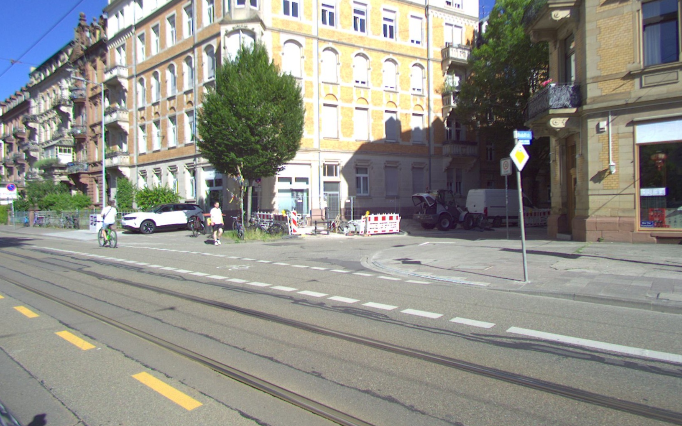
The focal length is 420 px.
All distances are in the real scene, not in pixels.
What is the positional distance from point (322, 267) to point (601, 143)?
10.3 meters

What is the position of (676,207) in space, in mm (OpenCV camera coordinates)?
(10196, -186, 13065)

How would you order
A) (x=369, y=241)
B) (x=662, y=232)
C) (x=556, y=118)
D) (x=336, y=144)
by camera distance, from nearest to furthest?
(x=662, y=232), (x=556, y=118), (x=369, y=241), (x=336, y=144)

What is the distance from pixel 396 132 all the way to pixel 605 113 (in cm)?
1873

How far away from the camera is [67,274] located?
919cm

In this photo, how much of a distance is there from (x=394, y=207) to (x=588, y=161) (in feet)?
58.9

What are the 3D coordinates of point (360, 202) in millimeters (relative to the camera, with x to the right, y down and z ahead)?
(1369, -699, 30055)

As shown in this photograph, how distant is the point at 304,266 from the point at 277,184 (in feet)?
56.6

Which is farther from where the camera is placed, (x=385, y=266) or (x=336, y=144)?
(x=336, y=144)

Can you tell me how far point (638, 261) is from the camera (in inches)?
385

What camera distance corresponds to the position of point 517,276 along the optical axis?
843 centimetres

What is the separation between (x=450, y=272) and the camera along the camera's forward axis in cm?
924

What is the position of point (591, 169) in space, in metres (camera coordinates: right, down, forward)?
(8.24, -1.41, 14.04)

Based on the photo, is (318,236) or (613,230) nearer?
(613,230)

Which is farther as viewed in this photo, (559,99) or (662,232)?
(559,99)

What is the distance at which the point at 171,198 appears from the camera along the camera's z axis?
26879 mm

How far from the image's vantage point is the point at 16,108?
5717 cm

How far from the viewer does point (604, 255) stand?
10.5 meters

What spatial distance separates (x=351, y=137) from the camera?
2971 cm

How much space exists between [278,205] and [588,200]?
1583 cm

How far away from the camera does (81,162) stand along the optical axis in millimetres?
43421

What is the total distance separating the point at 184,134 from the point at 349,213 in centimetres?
1339

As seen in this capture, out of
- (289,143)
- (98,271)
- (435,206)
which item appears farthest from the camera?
(435,206)
